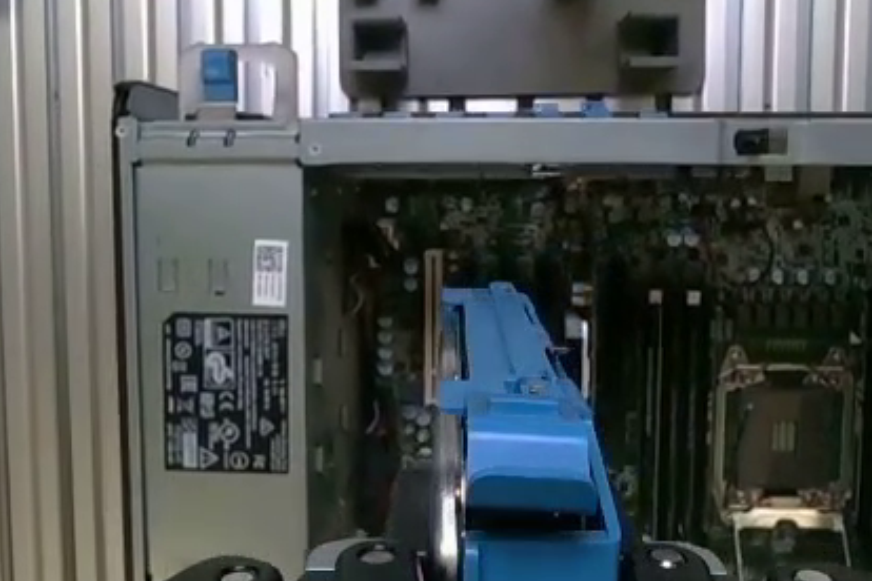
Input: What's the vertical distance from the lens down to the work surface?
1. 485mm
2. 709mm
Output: 1
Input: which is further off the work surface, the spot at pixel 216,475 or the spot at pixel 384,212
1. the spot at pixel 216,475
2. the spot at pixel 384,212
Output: 1
